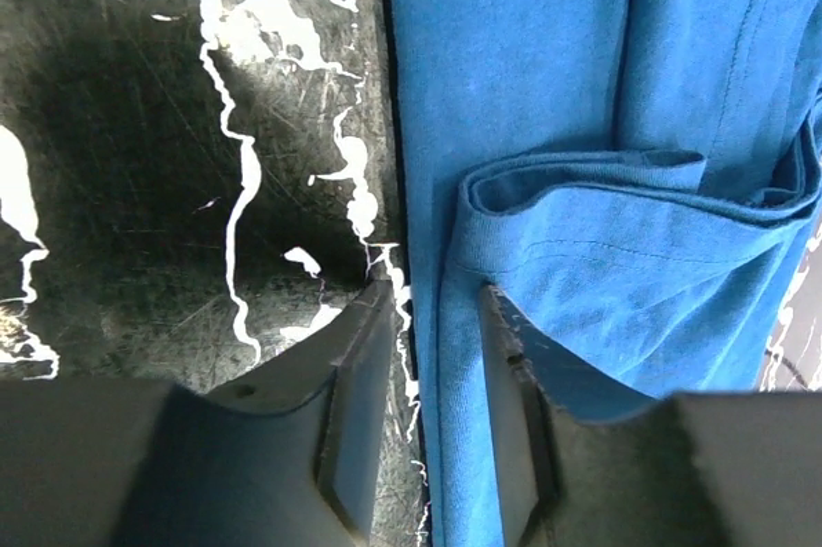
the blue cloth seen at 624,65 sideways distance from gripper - Right 5.8 cm.
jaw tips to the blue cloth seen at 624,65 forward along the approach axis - 6.6 cm.
